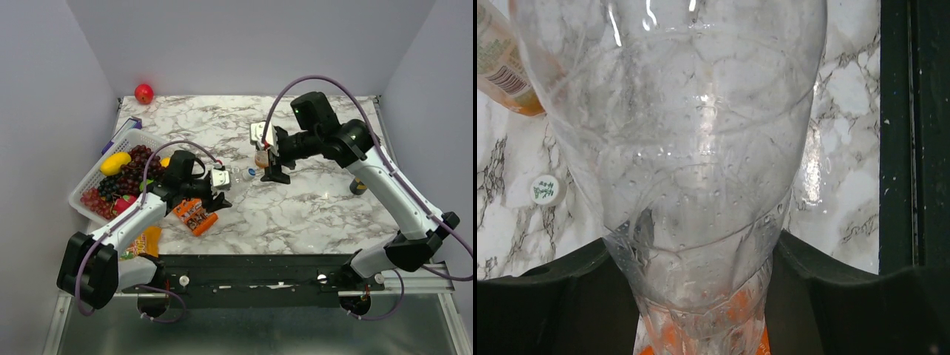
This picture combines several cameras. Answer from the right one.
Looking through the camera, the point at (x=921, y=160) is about 10.7 in away.
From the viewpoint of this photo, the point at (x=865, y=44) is 11.7 in away.
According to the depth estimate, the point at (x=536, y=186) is 10.8 in from the camera.
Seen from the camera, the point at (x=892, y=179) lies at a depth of 10.6 in.
